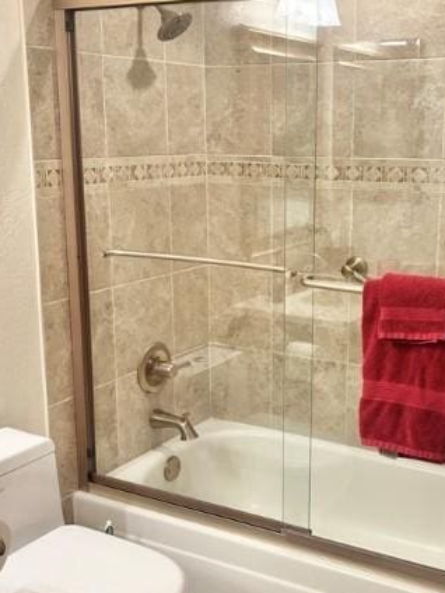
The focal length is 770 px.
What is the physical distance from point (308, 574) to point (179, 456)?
71 centimetres

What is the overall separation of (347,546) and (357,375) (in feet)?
2.06

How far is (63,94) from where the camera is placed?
2244 mm

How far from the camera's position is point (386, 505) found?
2.46 metres

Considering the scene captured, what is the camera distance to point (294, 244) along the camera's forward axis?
2410 millimetres

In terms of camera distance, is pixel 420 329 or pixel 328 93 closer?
pixel 420 329

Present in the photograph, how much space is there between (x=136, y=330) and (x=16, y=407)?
1.59 ft

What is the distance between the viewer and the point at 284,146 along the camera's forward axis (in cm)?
241

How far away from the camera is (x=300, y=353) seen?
248 cm

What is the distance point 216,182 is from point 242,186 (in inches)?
4.6

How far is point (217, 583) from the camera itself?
2170 mm

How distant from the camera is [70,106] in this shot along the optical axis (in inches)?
88.9

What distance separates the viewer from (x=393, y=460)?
8.01 feet

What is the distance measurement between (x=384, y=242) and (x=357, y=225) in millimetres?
101

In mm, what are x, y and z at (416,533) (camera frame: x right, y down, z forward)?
(620, 758, 2435)

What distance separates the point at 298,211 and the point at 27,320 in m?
0.87

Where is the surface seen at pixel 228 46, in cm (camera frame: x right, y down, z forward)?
(2, -75, 233)

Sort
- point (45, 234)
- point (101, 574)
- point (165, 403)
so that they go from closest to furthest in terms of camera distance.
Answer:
point (101, 574), point (45, 234), point (165, 403)

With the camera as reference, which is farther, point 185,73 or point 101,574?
point 185,73

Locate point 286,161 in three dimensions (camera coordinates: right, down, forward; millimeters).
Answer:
(201, -424, 2412)

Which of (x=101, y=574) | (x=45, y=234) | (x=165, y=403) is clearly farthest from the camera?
(x=165, y=403)

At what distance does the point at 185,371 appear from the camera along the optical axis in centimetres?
270
